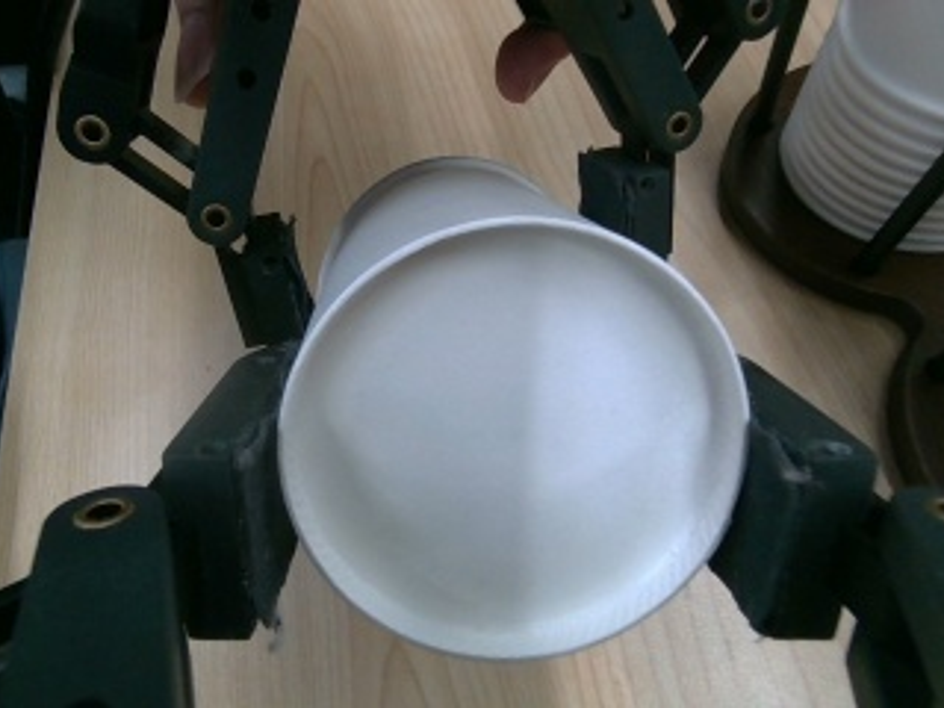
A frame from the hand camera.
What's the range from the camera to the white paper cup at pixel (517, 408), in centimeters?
7.5 cm
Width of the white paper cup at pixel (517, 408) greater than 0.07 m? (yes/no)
no
